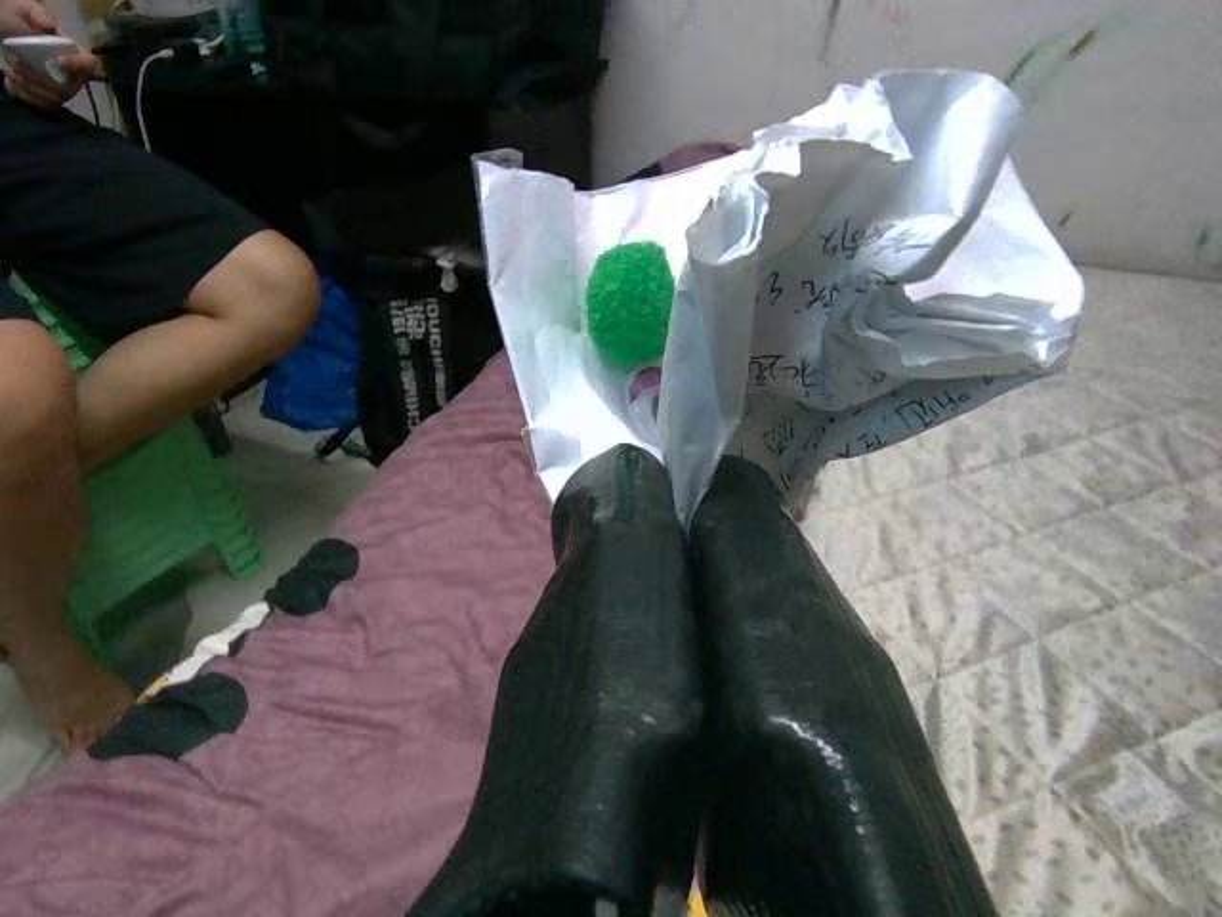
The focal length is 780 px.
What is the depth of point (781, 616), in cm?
6.4
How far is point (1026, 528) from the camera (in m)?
0.67
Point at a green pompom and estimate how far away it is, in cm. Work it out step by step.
Location: (629, 295)
Endpoints: (629, 243), (629, 371)
Size in the image = 371 − 243 = 128 px
Real size ≈ 2.0 cm
Distance = focal length × real size ÷ size in the image = 780 × 2.0 ÷ 128 = 12.2 cm
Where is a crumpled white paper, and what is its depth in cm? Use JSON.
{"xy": [863, 268], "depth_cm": 10.3}
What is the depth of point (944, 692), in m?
0.53
